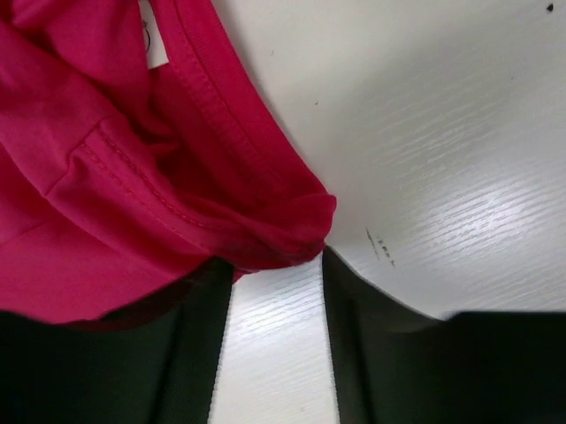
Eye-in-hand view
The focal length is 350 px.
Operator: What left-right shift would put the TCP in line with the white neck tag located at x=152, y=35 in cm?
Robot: left 4.7
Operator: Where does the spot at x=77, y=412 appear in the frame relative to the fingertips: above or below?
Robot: below
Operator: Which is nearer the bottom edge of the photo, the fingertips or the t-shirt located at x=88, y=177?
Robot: the fingertips
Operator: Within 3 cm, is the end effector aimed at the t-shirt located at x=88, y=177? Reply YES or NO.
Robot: NO
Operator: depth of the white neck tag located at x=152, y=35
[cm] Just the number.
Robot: 12.9
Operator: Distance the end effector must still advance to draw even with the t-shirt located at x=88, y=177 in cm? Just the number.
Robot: 1.5
